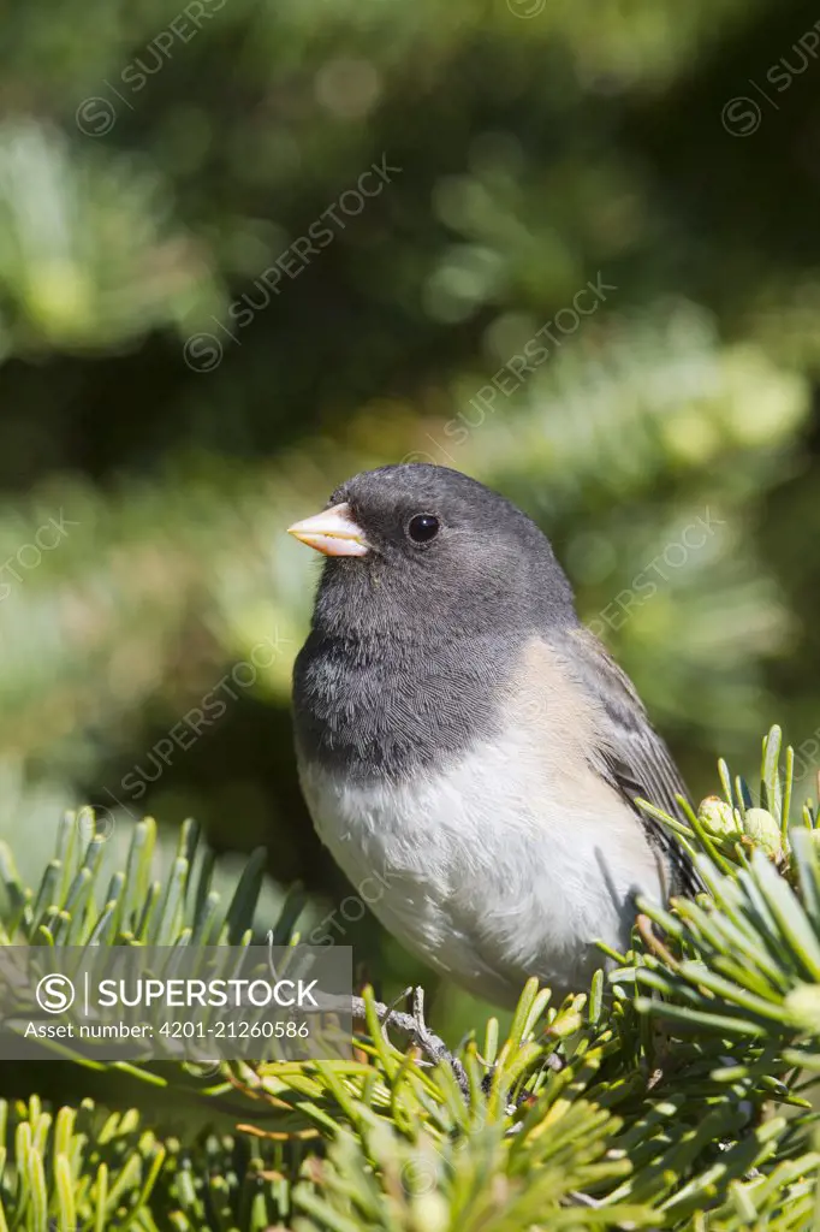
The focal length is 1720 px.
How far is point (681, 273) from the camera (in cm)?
29.6
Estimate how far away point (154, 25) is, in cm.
27.5
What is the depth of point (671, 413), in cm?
26.0
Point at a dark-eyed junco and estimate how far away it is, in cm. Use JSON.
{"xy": [474, 736], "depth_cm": 24.1}
